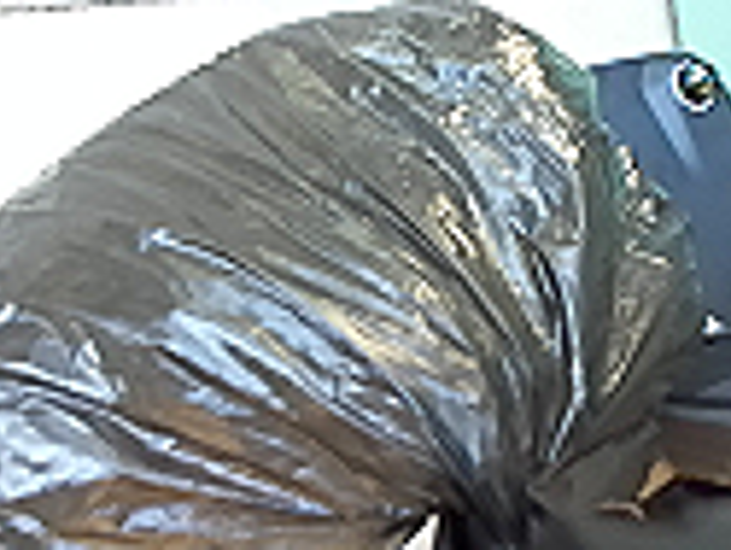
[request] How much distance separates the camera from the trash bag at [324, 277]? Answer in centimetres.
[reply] ~12.3 centimetres
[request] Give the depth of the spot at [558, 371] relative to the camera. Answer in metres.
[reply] ~0.123 metres
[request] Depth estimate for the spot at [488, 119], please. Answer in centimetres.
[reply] ~15.1 centimetres
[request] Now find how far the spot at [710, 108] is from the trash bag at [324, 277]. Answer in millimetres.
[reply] ~627 millimetres
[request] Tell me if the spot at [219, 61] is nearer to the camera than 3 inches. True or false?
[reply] false
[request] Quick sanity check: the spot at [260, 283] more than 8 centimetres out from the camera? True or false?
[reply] true
